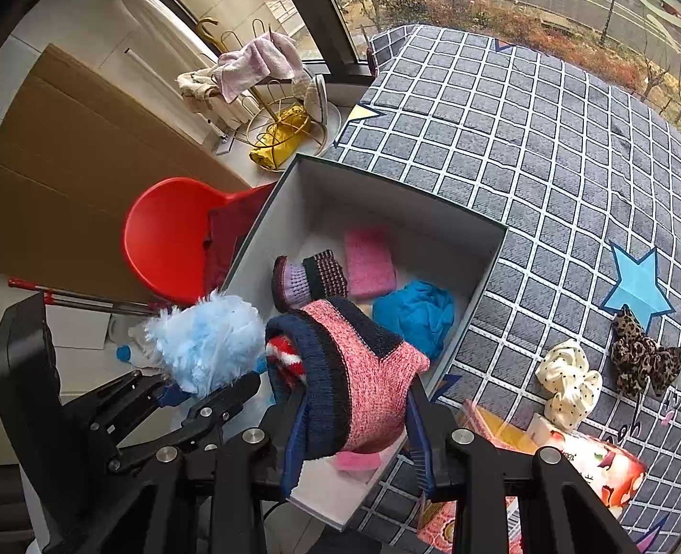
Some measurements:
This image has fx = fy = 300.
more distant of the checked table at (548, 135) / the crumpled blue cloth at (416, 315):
The checked table
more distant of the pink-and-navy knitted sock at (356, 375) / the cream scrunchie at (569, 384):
The cream scrunchie
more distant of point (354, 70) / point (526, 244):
Point (354, 70)
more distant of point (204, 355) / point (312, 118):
Point (312, 118)
